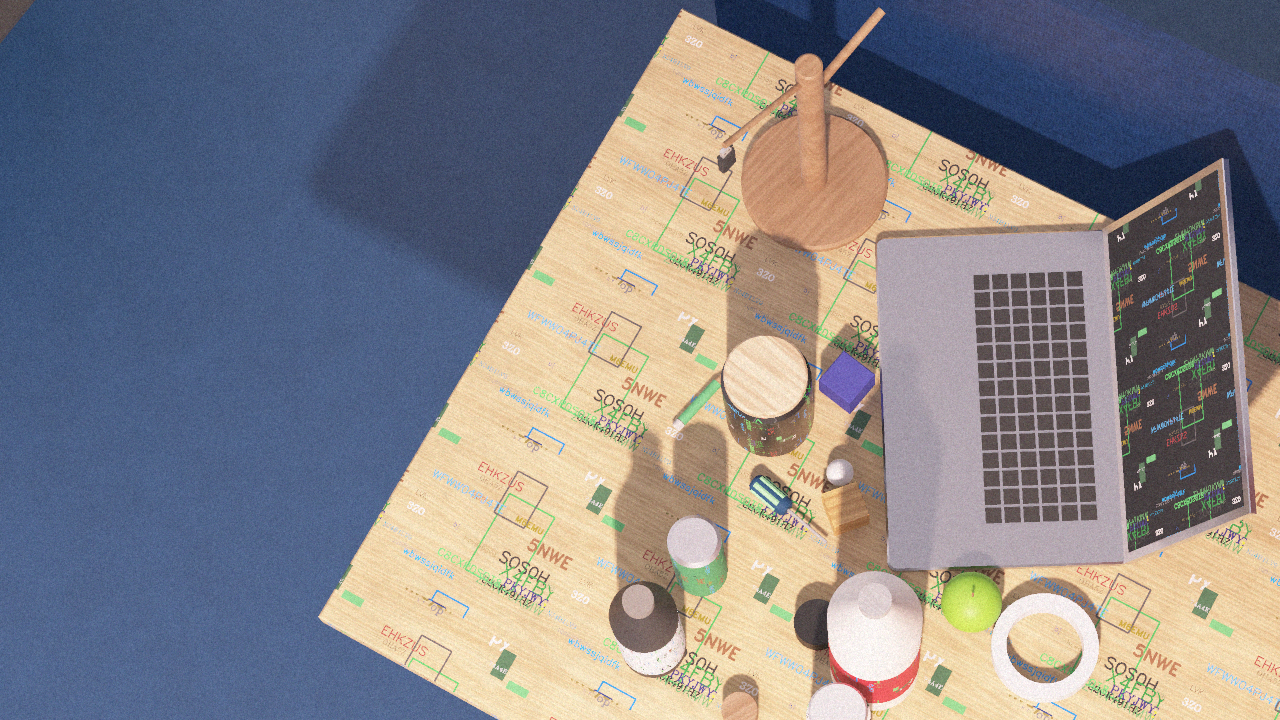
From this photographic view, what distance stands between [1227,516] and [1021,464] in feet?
0.85

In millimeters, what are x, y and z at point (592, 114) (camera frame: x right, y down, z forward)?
(-67, -347, 4092)

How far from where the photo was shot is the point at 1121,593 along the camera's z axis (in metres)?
2.89

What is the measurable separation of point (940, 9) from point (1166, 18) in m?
1.20

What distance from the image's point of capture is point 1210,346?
278.5cm

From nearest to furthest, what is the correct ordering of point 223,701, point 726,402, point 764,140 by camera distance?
point 726,402 < point 764,140 < point 223,701

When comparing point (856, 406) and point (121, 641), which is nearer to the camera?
point (856, 406)

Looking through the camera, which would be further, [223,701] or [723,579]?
[223,701]

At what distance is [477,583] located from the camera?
115.83 inches

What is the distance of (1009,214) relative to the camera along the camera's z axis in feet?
9.89

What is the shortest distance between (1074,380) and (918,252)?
0.21m

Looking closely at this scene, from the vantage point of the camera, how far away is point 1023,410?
293.9cm

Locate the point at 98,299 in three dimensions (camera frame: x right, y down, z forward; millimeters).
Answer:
(-759, -85, 4066)

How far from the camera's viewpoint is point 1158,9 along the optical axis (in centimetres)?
407.4

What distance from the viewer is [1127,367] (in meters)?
2.92

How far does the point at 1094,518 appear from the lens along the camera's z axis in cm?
290.1

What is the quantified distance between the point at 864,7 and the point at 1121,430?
52.6cm
